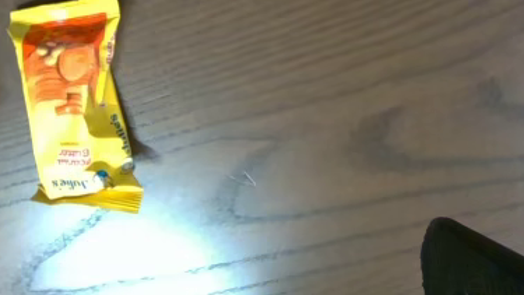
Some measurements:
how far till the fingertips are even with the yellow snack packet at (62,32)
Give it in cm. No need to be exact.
16 centimeters along the approach axis.
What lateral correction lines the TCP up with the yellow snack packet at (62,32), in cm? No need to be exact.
Best guess: 7 centimeters to the left.
